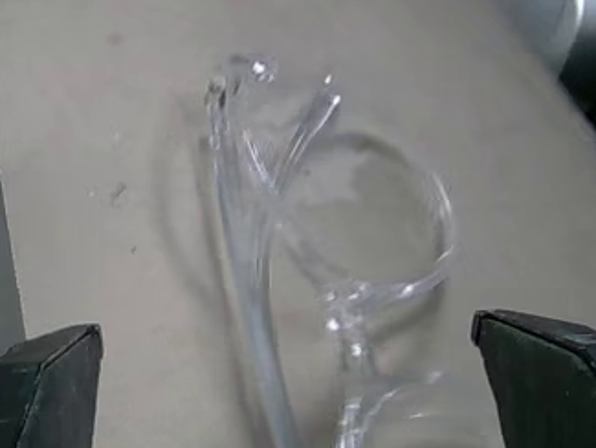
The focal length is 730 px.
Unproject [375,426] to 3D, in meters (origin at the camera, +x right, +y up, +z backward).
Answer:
(0.014, -0.037, -0.133)

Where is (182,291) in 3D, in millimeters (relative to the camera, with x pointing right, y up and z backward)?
(-22, -13, -139)

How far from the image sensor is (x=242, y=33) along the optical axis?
0.167 meters

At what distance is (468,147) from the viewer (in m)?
0.161

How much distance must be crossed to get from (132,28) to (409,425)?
0.104 m

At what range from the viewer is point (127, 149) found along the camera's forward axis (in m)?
0.151

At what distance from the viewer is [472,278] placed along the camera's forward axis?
14.8cm

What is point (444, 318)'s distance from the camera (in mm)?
144

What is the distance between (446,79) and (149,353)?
0.294 ft

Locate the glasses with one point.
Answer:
(336, 313)

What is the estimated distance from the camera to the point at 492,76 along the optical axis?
0.170 meters

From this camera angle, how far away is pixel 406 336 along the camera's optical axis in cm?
14.1

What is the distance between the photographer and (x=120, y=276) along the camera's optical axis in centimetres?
13.9

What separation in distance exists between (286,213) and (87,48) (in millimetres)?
59

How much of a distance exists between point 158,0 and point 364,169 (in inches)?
2.47

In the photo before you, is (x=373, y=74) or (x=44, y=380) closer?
(x=44, y=380)

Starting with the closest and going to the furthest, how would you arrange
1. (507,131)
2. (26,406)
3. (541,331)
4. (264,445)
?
1. (26,406)
2. (541,331)
3. (264,445)
4. (507,131)

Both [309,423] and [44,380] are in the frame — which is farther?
[309,423]
